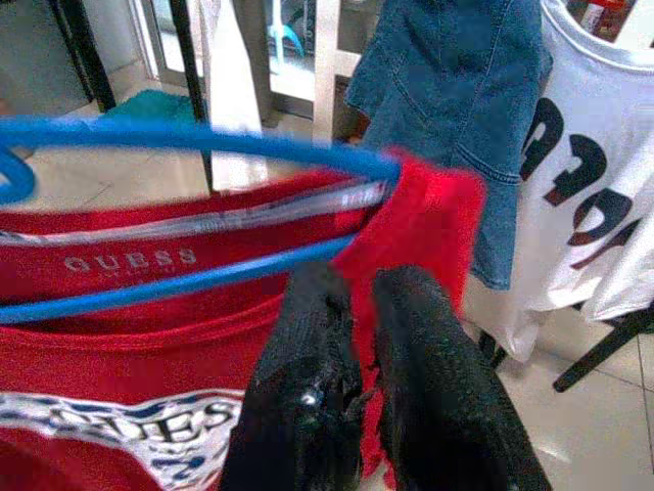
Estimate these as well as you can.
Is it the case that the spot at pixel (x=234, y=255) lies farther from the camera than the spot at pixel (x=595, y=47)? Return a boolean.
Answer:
False
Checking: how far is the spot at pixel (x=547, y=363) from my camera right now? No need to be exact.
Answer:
39 in.
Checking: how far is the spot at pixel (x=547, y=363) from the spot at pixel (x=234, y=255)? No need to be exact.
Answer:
41 in.
